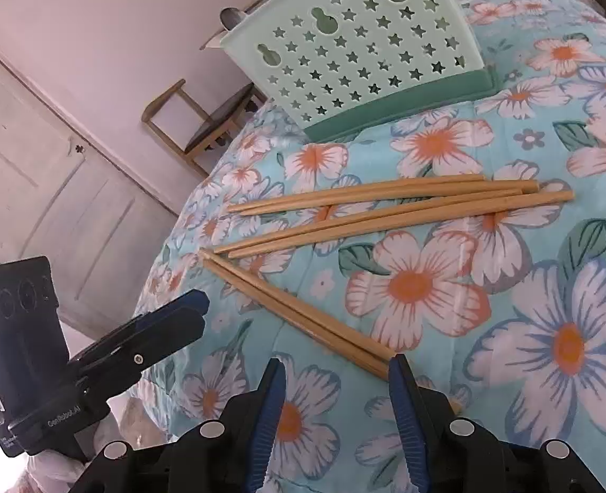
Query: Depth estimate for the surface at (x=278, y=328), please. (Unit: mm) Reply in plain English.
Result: In camera coordinates, the surface at (x=278, y=328) has a depth of 177mm.
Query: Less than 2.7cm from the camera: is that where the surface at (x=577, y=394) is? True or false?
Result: False
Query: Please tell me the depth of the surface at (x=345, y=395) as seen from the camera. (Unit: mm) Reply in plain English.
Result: The surface at (x=345, y=395) lies at roughly 126mm from the camera.
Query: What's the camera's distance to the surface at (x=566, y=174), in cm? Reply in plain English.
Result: The depth of the surface at (x=566, y=174) is 11.6cm.
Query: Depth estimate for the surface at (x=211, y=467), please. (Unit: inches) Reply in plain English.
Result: The surface at (x=211, y=467) appears at a camera distance of 2.3in.
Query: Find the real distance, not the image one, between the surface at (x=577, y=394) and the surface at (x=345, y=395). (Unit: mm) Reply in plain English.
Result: From the surface at (x=577, y=394) to the surface at (x=345, y=395) it is 92mm.
